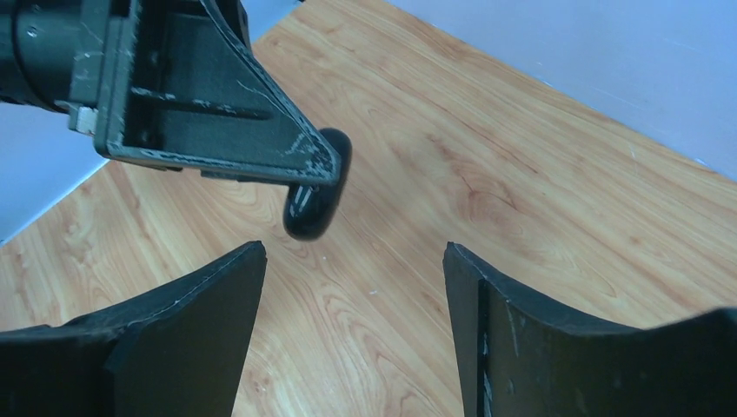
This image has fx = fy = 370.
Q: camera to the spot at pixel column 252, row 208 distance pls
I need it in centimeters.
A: 44.0 cm.
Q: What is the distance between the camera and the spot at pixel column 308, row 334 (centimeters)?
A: Maybe 35.8 cm.
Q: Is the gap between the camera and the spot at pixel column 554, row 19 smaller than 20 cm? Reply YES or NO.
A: NO
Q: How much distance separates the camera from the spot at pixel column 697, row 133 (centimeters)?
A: 31.9 cm.
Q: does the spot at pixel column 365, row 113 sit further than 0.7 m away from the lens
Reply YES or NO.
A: NO
